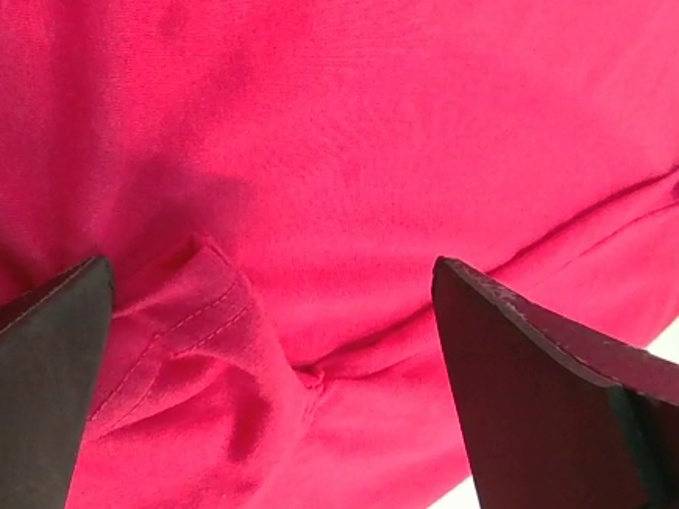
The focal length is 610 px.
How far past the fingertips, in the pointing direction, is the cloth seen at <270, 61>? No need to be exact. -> Approx. 2 inches.
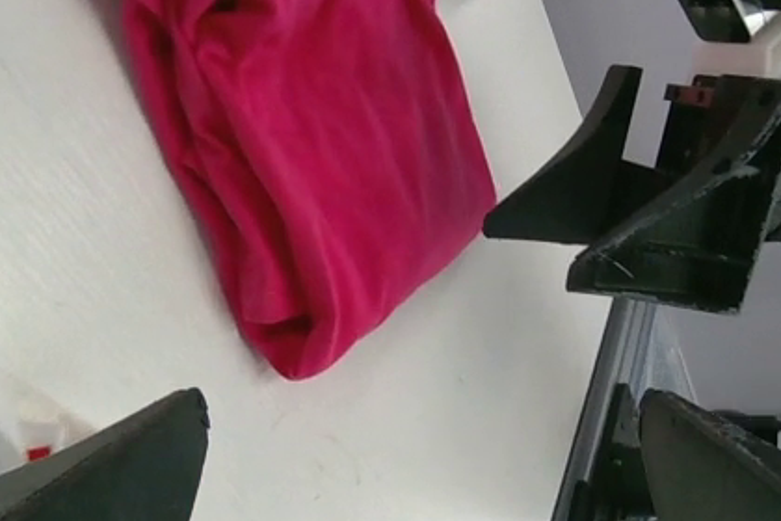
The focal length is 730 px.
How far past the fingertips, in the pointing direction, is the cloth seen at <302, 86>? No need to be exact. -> Approx. 8 inches.
